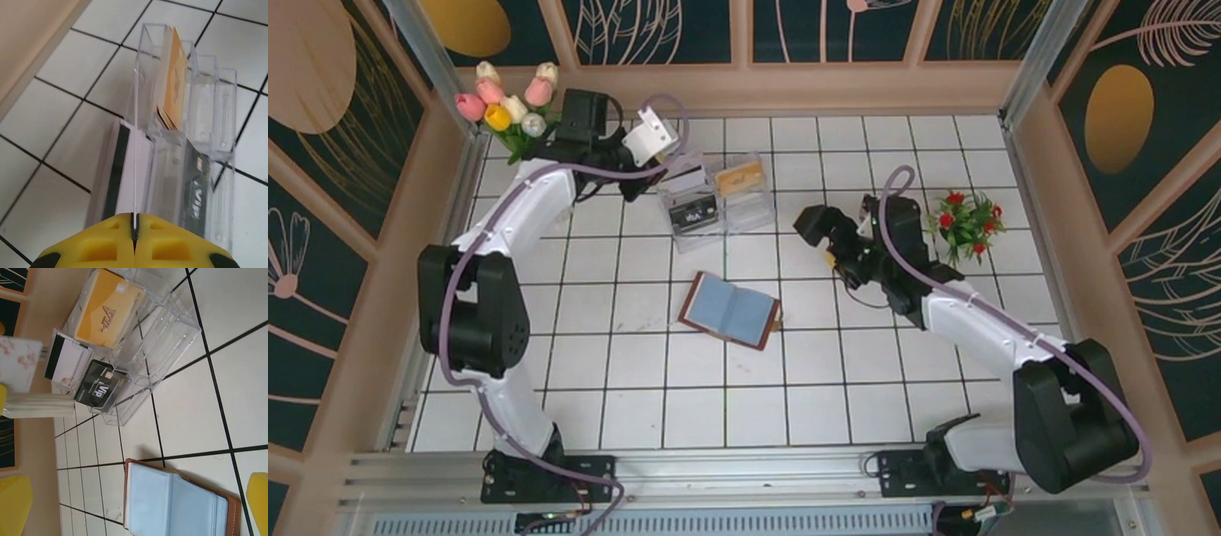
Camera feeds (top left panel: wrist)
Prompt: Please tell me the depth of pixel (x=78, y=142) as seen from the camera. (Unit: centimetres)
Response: 31 cm.

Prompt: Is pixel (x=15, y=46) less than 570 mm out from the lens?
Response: Yep.

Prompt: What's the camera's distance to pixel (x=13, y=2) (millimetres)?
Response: 332 mm.

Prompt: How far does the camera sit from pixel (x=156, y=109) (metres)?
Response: 0.19 m.

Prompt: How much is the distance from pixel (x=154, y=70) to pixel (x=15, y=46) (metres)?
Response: 0.24 m.

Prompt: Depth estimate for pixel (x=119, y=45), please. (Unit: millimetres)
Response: 356 mm.

